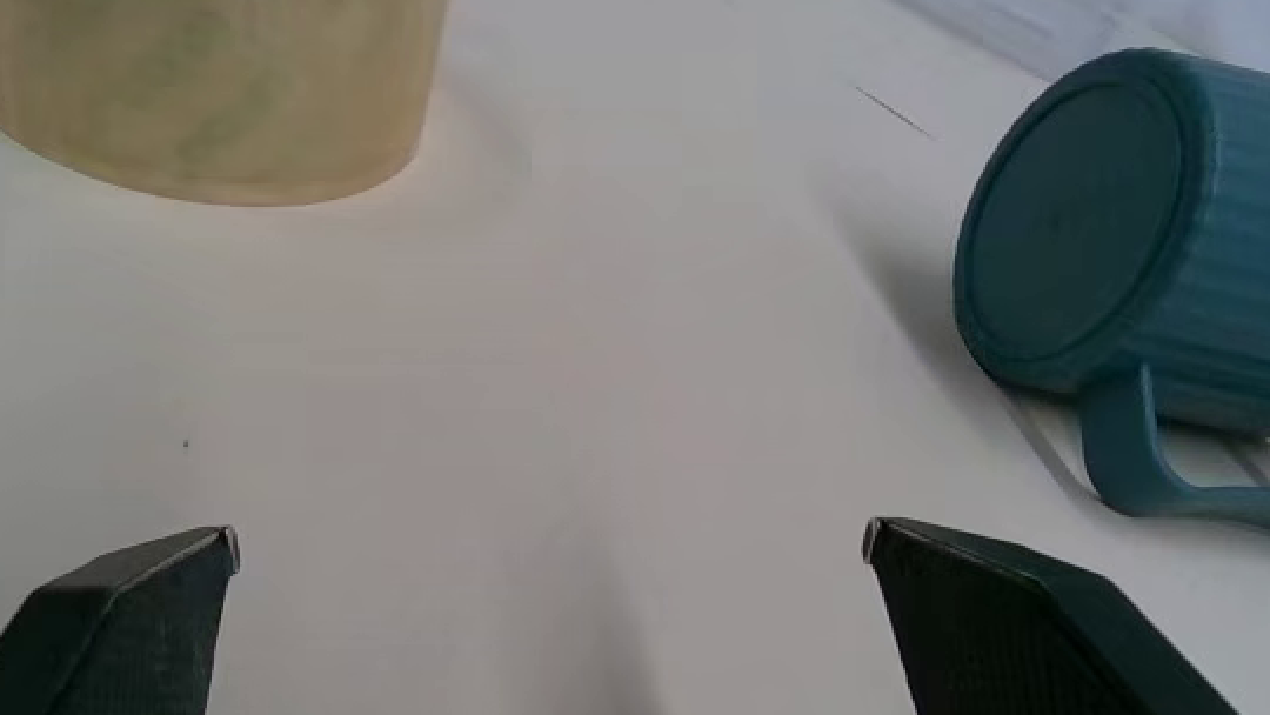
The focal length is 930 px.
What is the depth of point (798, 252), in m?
0.249
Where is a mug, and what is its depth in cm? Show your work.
Position in the image: (1144, 245)
Edges: (1119, 52), (1119, 511)
Size in pixels = 511 - 52 = 459 px
True size: about 10.1 cm
Distance = focal length * true size / size in pixels = 930 * 10.1 / 459 = 20.5 cm
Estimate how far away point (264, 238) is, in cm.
19.2
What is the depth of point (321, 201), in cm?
20.3
